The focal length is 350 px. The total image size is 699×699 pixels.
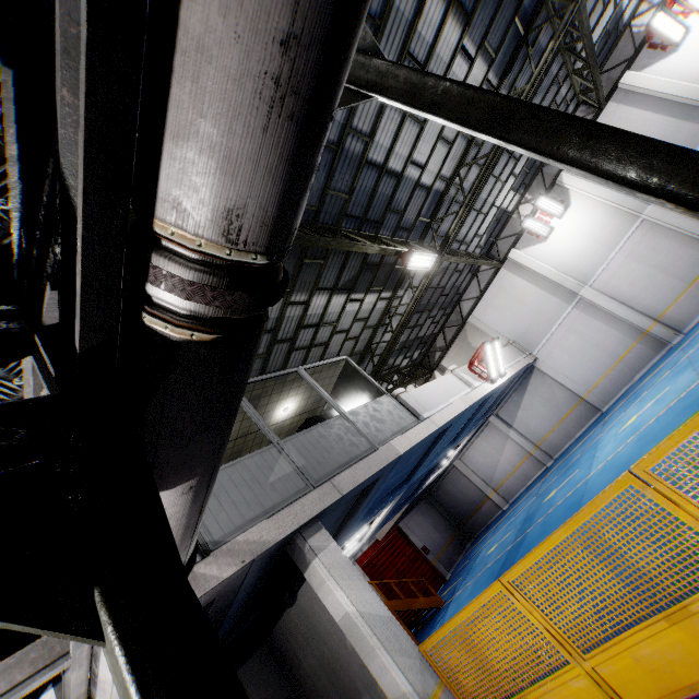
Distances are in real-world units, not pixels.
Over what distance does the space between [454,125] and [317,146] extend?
4.65 meters

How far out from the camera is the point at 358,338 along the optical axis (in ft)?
48.5

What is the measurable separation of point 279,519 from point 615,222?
18.4 metres

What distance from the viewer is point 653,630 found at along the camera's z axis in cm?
317

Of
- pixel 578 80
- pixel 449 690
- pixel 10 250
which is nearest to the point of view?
pixel 10 250

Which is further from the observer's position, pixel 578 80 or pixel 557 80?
pixel 578 80

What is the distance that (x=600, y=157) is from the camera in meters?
3.67

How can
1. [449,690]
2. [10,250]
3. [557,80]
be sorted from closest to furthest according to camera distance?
[10,250] → [449,690] → [557,80]

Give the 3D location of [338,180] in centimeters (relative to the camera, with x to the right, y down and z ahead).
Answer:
(-29, -432, 895)

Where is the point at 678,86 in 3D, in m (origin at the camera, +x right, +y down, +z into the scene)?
(12.80, -10.21, 13.59)

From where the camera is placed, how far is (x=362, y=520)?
1026 cm

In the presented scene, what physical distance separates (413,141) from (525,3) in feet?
15.9

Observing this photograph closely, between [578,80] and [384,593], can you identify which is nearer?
[578,80]

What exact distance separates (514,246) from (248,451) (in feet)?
53.9

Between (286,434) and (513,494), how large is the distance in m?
16.0

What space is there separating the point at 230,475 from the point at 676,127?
2029cm

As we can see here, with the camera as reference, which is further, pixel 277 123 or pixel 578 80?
pixel 578 80

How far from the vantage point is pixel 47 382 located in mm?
1419

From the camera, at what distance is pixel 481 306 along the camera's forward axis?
1981cm

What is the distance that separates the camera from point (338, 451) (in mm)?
7297

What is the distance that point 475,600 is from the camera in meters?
4.28

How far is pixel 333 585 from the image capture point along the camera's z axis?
5258 millimetres

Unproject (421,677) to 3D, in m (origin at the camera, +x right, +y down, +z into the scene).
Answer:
(0.96, 4.41, 4.69)
